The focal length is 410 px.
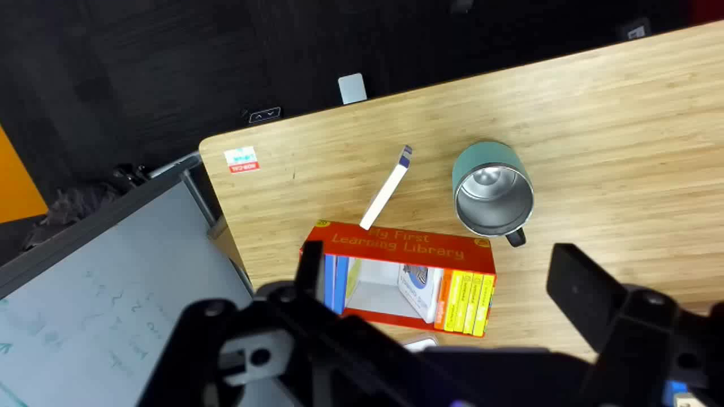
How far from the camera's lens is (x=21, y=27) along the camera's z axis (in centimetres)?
150.5

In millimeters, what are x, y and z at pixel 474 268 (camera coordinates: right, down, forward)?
(147, 83, 548)

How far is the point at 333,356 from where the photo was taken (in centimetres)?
8.8

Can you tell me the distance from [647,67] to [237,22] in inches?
47.55

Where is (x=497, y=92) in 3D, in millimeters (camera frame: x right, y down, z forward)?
(174, -146, 537)

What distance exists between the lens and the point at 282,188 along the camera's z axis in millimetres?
658

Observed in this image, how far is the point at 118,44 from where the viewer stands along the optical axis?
1459 millimetres

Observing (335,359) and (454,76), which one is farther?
(454,76)

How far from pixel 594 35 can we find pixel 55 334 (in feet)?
5.11

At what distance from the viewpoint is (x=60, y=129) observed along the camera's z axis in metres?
1.66

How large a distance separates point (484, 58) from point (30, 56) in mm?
1634

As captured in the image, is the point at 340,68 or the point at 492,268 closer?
the point at 492,268

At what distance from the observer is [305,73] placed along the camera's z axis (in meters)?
1.37

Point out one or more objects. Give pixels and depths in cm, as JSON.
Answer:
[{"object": "red book box", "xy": [407, 246], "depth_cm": 59.4}, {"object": "table", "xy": [622, 142], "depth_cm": 53.1}, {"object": "thermocup", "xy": [494, 189], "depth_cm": 57.5}, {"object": "thin white book", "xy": [386, 189], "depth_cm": 52.3}]

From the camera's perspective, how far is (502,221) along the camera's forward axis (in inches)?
20.47

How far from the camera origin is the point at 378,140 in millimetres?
595

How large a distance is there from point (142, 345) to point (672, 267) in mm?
1224

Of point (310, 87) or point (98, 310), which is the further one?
point (310, 87)
